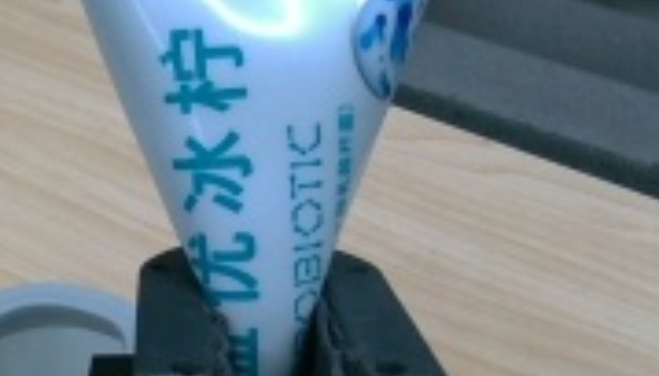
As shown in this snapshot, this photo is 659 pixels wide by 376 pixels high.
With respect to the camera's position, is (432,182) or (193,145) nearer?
(193,145)

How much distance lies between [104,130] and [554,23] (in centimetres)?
143.6

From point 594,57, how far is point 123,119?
1378 mm

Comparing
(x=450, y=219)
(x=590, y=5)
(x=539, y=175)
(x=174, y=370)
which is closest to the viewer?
(x=174, y=370)

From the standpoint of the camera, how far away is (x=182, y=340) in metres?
0.08

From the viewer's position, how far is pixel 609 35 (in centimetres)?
166.9

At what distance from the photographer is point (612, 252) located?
0.35 m

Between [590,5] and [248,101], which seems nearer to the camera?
[248,101]

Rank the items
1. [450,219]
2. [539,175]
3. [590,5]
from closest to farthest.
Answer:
[450,219], [539,175], [590,5]

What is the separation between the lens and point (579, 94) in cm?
151.2

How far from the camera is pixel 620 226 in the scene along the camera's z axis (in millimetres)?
364

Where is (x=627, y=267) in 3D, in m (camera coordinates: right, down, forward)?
(0.117, 0.033, 0.346)

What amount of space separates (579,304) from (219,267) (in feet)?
0.87

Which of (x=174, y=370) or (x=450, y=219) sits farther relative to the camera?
(x=450, y=219)

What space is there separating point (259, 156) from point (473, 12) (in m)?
1.64

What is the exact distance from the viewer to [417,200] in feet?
1.17

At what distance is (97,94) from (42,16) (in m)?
0.08

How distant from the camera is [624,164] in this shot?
4.559ft

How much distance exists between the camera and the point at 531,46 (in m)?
1.60

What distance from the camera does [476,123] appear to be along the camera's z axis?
4.667 ft

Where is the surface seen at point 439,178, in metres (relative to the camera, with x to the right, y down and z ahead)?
(0.047, -0.003, 0.370)

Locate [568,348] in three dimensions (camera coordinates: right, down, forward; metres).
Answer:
(0.086, 0.060, 0.310)
